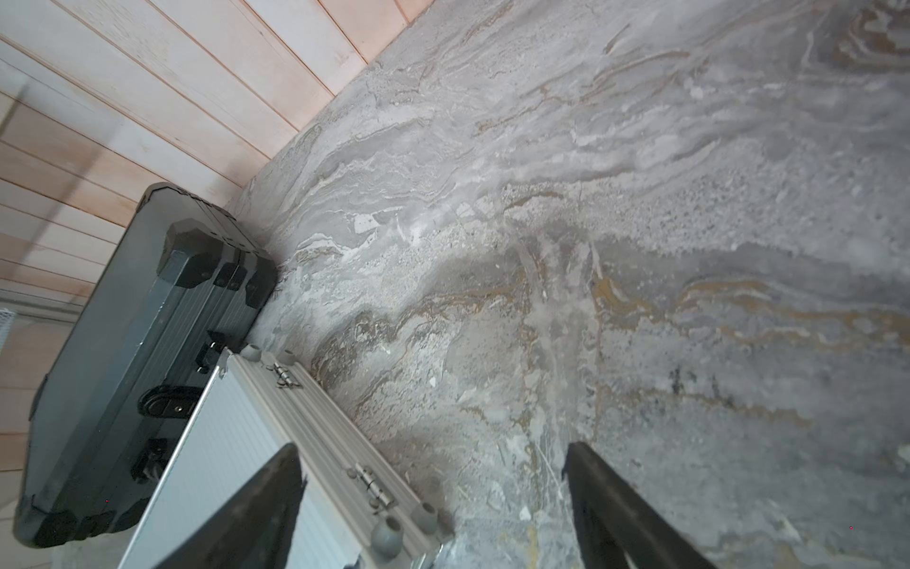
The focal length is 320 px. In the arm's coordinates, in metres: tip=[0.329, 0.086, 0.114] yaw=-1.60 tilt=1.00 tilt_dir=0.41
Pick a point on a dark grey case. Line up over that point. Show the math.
Dark grey case: at (113, 354)
Going straight down, the gripper lands at: (542, 446)
Offset right in the image ≈ -0.353 m
Offset up in the image ≈ 0.063 m
Image right, in the arm's axes = (cos(yaw), sin(yaw)) = (cos(-1.60), sin(-1.60)) = (-0.029, -1.000)
Image up, in the arm's axes = (-sin(yaw), cos(yaw)) = (1.000, -0.029)
Move = offset right × image right + offset up × image up = -0.353 × (-0.029, -1.000) + 0.063 × (1.000, -0.029) = (0.073, 0.351) m
Target = tip + move = (0.329, 0.086) + (0.073, 0.351) = (0.402, 0.437) m
Length of the move = √(0.073² + 0.351²) = 0.359 m
Lined up to begin with (within 0.02 m)? 0.359 ≥ 0.02, so no
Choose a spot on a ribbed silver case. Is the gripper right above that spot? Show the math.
Ribbed silver case: at (222, 444)
Going straight down, the gripper lands at: (542, 446)
Offset right in the image ≈ -0.206 m
Offset up in the image ≈ -0.003 m
Image right, in the arm's axes = (cos(yaw), sin(yaw)) = (cos(-1.60), sin(-1.60)) = (-0.029, -1.000)
Image up, in the arm's axes = (-sin(yaw), cos(yaw)) = (1.000, -0.029)
Move = offset right × image right + offset up × image up = -0.206 × (-0.029, -1.000) + (-0.003) × (1.000, -0.029) = (0.003, 0.206) m
Target = tip + move = (0.329, 0.086) + (0.003, 0.206) = (0.332, 0.292) m
Length of the move = √(0.003² + 0.206²) = 0.206 m
Lined up (within 0.02 m)? 0.206 ≥ 0.02, so no
